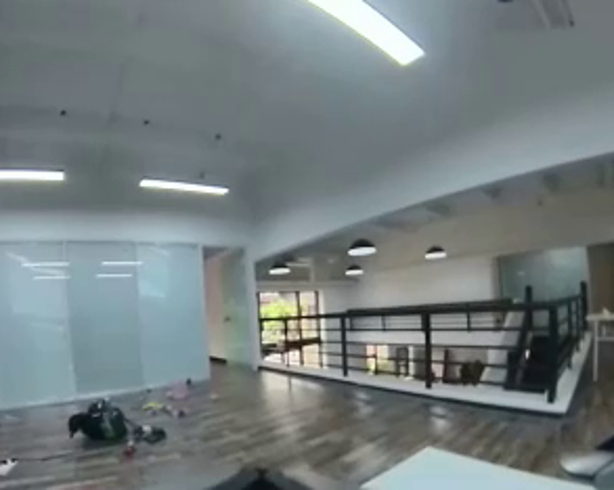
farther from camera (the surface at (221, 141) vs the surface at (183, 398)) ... surface at (221, 141)
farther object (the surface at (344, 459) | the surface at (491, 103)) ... surface at (491, 103)
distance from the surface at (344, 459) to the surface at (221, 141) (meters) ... 4.12
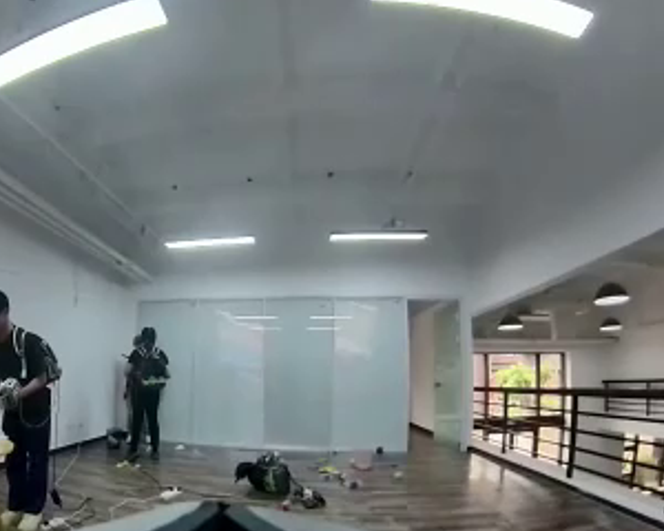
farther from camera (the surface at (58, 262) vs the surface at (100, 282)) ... surface at (100, 282)
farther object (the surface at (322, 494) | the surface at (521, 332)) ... surface at (521, 332)
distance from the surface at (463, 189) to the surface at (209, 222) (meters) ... 3.43
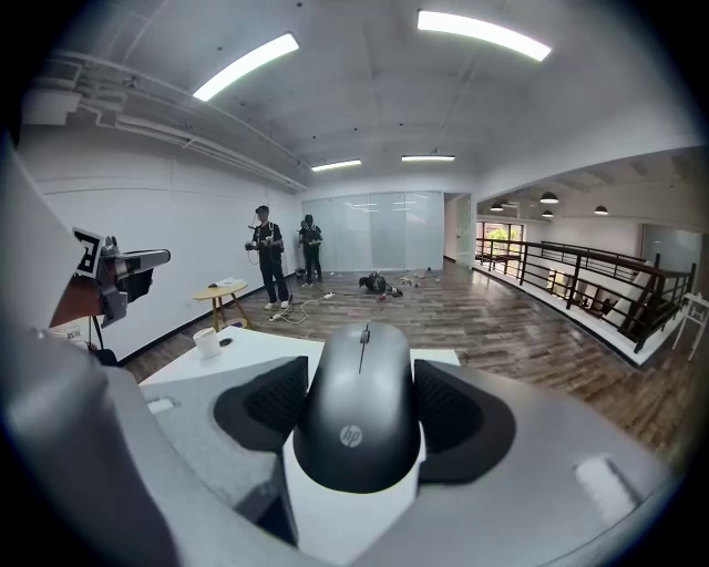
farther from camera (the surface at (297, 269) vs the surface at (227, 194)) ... surface at (297, 269)
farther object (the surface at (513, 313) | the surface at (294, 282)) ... surface at (294, 282)
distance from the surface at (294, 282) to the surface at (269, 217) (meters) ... 1.67
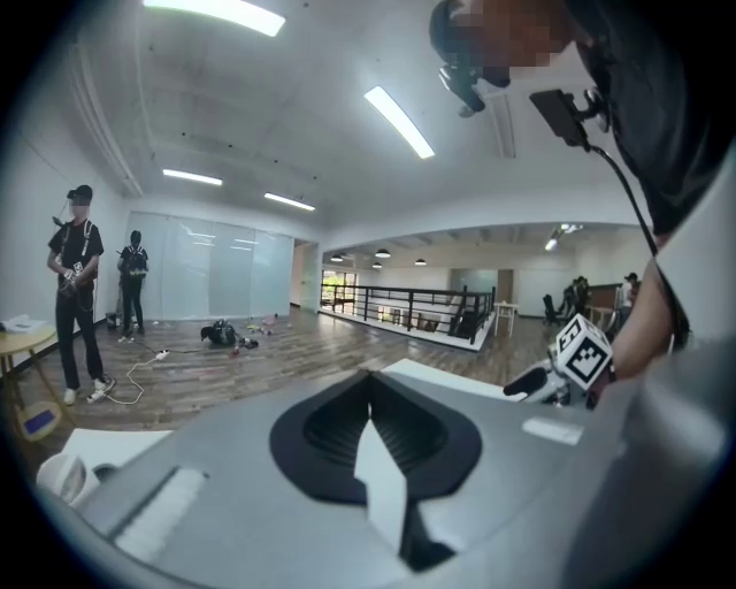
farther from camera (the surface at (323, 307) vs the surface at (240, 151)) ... surface at (323, 307)
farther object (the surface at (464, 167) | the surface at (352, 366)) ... surface at (464, 167)
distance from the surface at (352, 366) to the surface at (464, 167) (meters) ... 3.56
